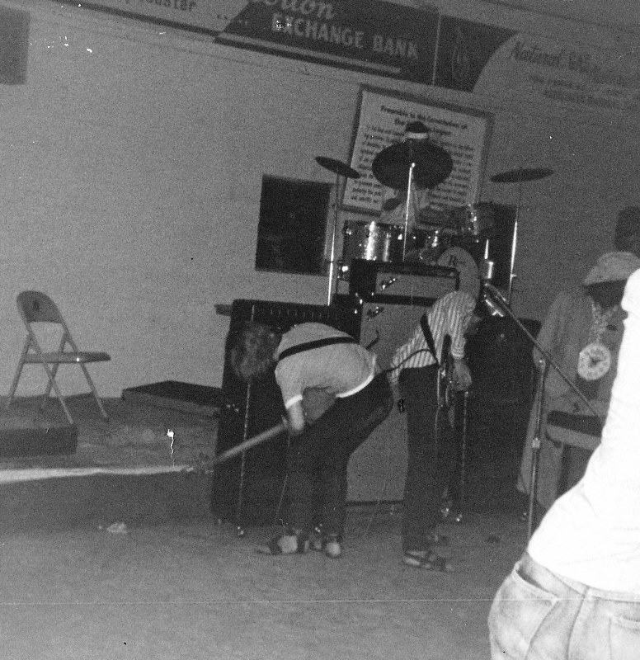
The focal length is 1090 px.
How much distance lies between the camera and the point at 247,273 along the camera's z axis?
8812 mm

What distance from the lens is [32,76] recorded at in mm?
7691

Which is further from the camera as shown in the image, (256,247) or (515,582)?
(256,247)

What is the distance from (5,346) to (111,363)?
82 cm

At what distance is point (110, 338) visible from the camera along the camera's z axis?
8.27 meters

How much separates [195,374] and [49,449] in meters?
2.70

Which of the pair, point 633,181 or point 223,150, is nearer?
point 223,150

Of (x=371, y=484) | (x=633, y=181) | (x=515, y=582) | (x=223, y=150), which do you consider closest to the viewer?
(x=515, y=582)

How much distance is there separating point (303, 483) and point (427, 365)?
2.95 ft

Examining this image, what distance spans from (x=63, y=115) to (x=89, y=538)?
3.42m

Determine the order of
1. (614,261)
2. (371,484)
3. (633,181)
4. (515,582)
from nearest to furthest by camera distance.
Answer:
(515,582) → (614,261) → (371,484) → (633,181)

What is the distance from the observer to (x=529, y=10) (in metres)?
9.59

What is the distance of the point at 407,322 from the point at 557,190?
450 centimetres

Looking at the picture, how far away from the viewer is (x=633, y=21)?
32.1 feet

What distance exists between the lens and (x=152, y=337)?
8430 millimetres

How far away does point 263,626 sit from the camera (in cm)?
458

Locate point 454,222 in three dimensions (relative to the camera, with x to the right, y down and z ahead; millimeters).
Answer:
(956, -763, 7754)

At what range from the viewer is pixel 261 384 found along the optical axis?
6.05 metres

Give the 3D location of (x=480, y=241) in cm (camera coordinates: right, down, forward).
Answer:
(111, -61, 754)

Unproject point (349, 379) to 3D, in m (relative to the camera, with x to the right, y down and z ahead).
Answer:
(0.15, 0.25, 5.53)

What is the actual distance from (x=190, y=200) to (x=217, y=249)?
45cm

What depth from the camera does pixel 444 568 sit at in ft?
18.8
